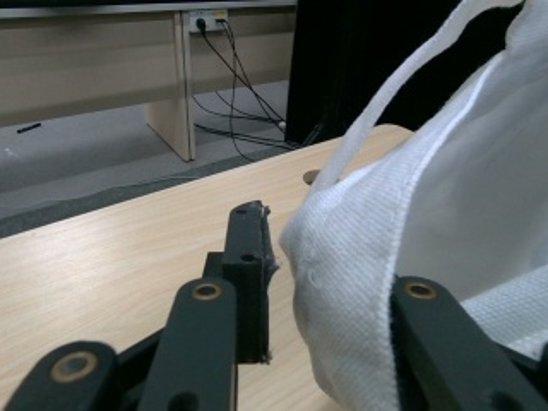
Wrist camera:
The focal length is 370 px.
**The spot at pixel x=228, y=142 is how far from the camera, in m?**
2.13 m.

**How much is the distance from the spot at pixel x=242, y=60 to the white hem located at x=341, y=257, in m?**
1.79 m.

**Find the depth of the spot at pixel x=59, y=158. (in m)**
1.95 m.

